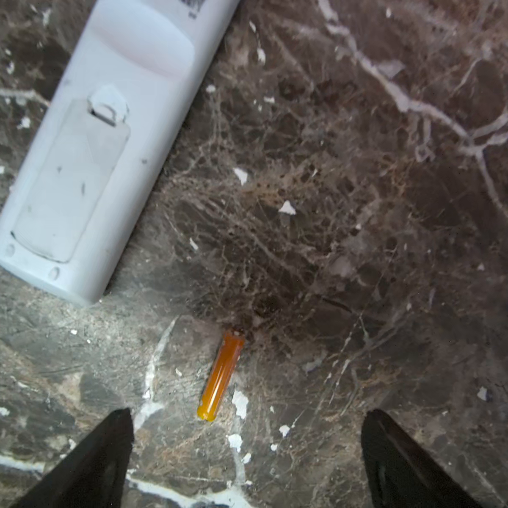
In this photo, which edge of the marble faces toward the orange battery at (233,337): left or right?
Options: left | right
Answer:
left
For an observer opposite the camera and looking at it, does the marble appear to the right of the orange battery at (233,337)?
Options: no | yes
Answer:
no
